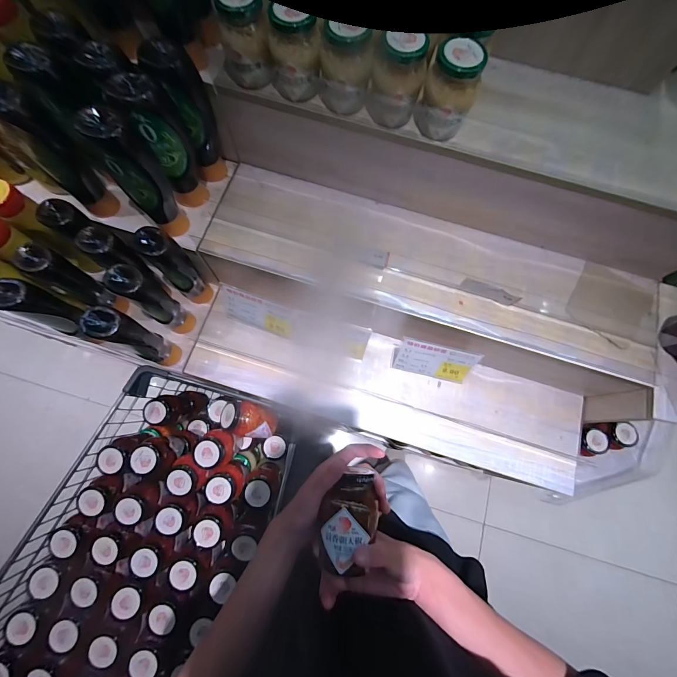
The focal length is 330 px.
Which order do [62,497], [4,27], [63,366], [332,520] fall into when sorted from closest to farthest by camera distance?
[332,520]
[4,27]
[62,497]
[63,366]

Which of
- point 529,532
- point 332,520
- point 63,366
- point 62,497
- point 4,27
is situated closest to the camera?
point 332,520

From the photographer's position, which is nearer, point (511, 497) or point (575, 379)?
point (575, 379)

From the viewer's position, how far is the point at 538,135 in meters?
0.497

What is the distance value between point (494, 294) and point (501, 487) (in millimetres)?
1199

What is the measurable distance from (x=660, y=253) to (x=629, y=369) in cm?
19.6

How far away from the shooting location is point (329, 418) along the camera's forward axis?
2.313 ft

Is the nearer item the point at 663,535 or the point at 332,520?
the point at 332,520

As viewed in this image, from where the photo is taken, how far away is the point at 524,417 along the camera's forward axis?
677 mm

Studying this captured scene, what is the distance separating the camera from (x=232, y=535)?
2.116ft

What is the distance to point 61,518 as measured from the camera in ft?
2.072

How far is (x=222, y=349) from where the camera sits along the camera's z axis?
2.269 ft

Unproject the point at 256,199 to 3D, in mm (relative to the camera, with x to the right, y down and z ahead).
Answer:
(-151, -256, 609)

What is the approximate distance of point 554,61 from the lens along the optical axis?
0.514m

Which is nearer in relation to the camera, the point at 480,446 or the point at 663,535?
the point at 480,446

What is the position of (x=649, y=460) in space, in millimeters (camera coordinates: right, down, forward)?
(811, 319, 862)

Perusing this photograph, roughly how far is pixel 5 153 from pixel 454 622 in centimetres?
94.2

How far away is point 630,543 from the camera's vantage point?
1381 millimetres

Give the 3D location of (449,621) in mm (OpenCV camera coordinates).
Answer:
(125, 318, 372)

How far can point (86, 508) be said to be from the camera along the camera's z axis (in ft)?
2.050

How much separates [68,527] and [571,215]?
1.049m

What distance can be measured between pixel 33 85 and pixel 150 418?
59.6 cm

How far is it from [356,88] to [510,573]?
5.776 ft
